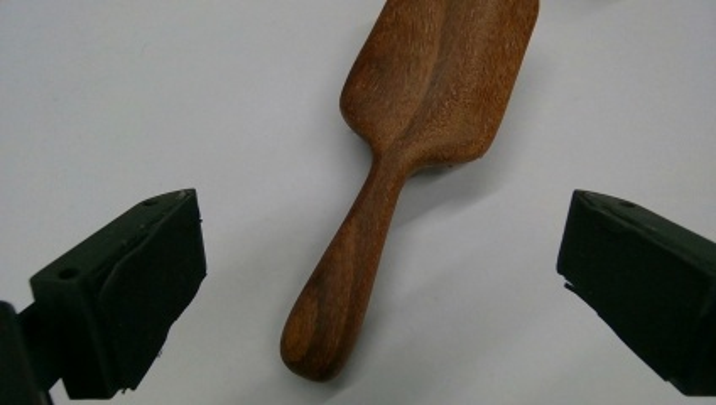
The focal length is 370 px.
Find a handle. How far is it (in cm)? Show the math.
Position in the image: (321, 329)
Opposite edges: (301, 375), (396, 161)
Span in pixels = √((396 - 301)² + (375 - 161)²) = 234 px
Actual span ≈ 10.1 cm
Distance = focal length · actual span / span in pixels = 370 · 10.1 / 234 = 16.0 cm
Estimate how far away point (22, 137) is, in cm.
22.5
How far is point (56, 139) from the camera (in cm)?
22.4
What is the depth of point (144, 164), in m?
0.214
